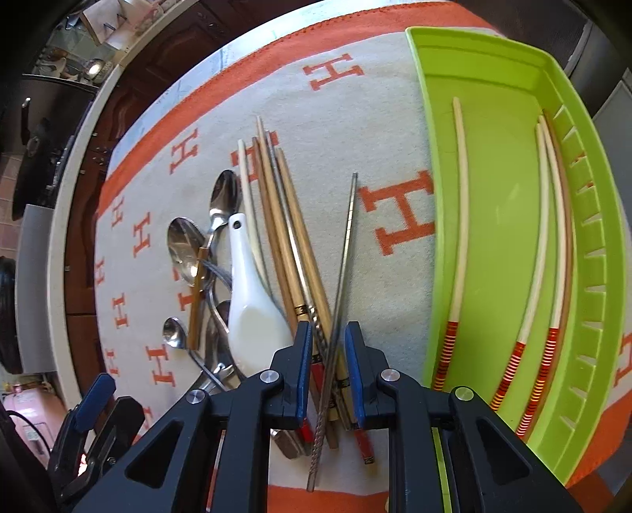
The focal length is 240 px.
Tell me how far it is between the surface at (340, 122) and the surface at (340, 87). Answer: About 3.8 cm.
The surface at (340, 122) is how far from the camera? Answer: About 14.5 cm.
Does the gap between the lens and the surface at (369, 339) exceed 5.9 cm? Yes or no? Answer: Yes.
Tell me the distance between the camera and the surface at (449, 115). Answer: About 12.0 cm.
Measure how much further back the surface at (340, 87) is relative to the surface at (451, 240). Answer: About 2.9 cm.
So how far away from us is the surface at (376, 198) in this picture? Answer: About 13.4 cm.
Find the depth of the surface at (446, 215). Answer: About 11.9 cm.
